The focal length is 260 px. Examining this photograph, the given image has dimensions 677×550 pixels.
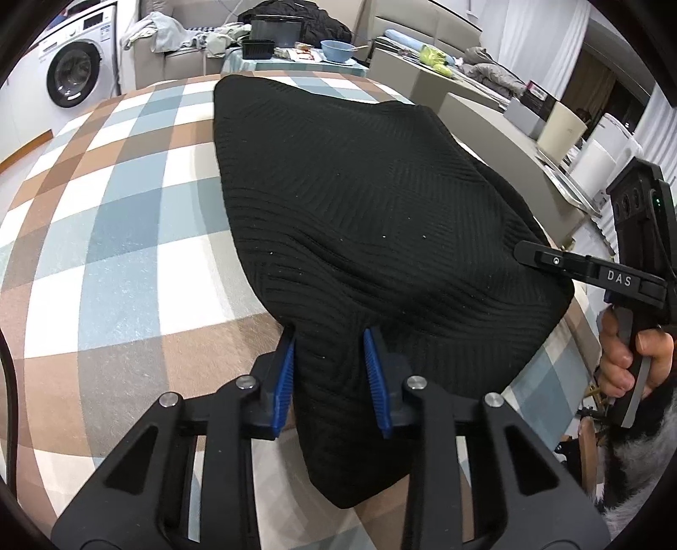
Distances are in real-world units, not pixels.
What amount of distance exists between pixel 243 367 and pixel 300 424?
4.9 centimetres

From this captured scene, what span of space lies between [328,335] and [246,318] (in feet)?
0.204

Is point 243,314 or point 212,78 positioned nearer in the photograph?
point 243,314

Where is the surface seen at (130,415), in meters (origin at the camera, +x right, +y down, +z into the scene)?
(-0.115, 0.086, 0.098)

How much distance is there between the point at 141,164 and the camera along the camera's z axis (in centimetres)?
21.7

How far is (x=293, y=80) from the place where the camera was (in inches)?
17.45

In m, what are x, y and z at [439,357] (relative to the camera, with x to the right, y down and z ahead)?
(0.064, 0.054, 0.137)

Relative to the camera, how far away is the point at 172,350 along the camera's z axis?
130 millimetres

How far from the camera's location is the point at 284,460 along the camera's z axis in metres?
0.109

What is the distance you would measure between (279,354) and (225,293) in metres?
0.081

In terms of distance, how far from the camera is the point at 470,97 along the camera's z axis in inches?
32.84

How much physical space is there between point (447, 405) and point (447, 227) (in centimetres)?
16.4

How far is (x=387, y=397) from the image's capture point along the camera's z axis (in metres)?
0.073

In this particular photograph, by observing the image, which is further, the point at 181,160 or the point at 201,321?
the point at 181,160

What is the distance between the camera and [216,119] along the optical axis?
203 millimetres

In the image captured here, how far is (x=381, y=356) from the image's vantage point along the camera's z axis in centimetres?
9.5

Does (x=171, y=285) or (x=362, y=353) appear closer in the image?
(x=362, y=353)
